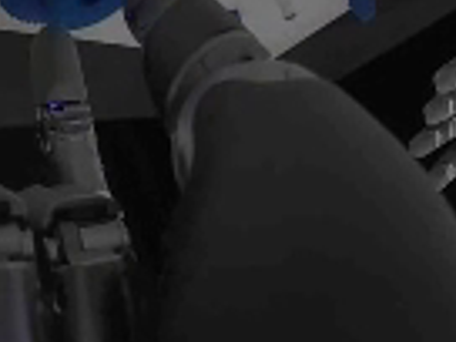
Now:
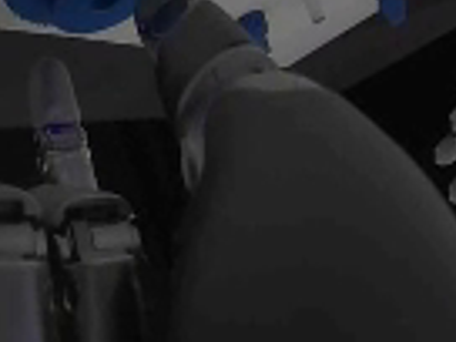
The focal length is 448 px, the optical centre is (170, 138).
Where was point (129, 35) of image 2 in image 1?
[115, 31]
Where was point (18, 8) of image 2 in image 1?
[10, 7]
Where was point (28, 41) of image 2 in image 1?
[20, 40]
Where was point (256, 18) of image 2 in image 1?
[231, 17]
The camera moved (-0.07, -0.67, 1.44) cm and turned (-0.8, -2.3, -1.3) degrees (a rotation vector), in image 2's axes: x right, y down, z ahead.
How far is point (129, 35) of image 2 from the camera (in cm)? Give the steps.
Same point in image 1: (115, 31)
Lens distortion: too large to triangulate
Estimated depth ≈ 22.8 cm
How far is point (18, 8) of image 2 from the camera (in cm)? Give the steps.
Same point in image 1: (10, 7)
Lens distortion: too large to triangulate
Estimated depth ≈ 13.4 cm
